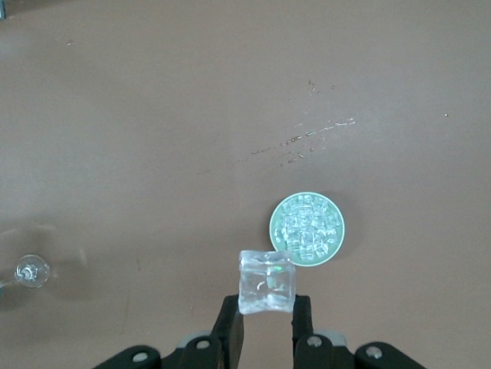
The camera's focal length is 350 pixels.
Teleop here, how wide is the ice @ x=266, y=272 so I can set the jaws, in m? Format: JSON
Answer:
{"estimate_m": 0.028}
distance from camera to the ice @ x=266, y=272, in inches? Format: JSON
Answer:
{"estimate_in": 6.9}
